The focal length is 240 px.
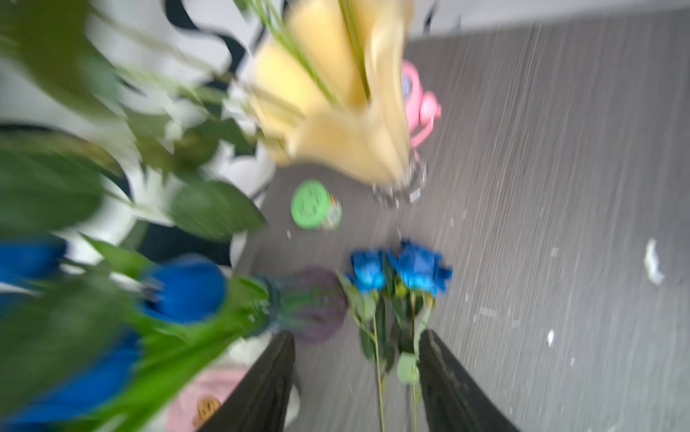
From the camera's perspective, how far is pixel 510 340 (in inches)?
10.16

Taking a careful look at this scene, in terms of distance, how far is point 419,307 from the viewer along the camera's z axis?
27.1cm

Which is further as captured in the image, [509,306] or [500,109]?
[500,109]

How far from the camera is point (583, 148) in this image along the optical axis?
277 millimetres

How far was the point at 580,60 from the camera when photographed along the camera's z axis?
30.4cm

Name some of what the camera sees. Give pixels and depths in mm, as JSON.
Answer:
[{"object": "green-lidded jar", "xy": [315, 205], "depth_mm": 368}]

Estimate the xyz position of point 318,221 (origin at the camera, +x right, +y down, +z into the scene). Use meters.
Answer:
(-0.050, 0.019, 0.363)

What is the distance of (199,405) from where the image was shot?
1.028 ft

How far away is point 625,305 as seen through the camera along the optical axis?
0.744 feet

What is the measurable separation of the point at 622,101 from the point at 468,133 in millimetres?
158

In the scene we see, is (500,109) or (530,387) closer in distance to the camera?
(530,387)

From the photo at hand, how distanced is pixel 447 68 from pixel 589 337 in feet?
1.22

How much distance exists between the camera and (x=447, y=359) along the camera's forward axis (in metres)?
0.08

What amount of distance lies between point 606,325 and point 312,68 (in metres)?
0.37

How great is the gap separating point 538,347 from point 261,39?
623 mm

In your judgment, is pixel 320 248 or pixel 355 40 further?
pixel 320 248

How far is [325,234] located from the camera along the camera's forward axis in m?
0.41

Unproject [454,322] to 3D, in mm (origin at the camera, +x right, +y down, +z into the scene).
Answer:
(122, 127, 286)
